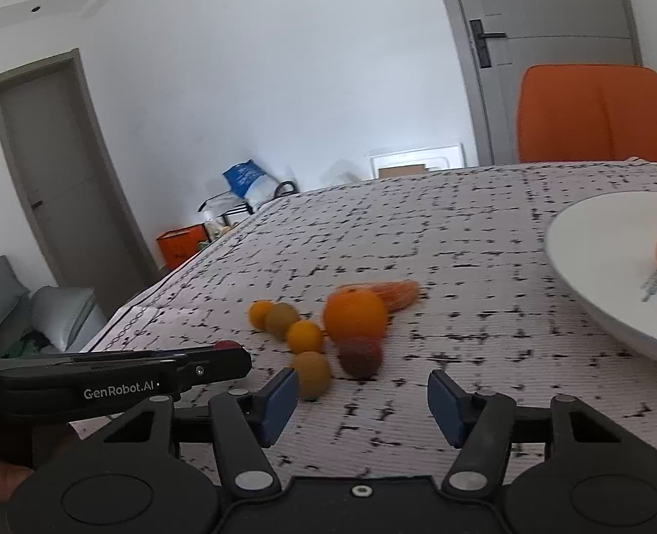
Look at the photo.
1. Which one is more in the foreground, point column 158, row 220 or the dark red fruit located at column 359, row 355?
Options: the dark red fruit located at column 359, row 355 | point column 158, row 220
the dark red fruit located at column 359, row 355
2. Which is nearer to us in this shot, point column 499, row 266 or the yellow fruit located at column 313, row 373?
Options: the yellow fruit located at column 313, row 373 | point column 499, row 266
the yellow fruit located at column 313, row 373
3. Estimate the true distance between the dark red fruit located at column 359, row 355 and point column 499, row 266.
Options: 139 millimetres | 66 millimetres | 32 millimetres | 15 millimetres
139 millimetres
4. Please determine how far apart the yellow fruit located at column 313, row 373 and the white bowl located at column 591, row 249 are.
Options: 107 millimetres | 56 millimetres | 390 millimetres | 204 millimetres
204 millimetres
5. What distance separates point column 158, row 220 from point column 224, row 28?
Options: 1531 millimetres | 2908 millimetres | 5523 millimetres
1531 millimetres
6. What is the distance between the camera and the white bowl located at column 591, row 249?
Options: 418 millimetres | 206 millimetres | 102 millimetres | 50 millimetres
206 millimetres
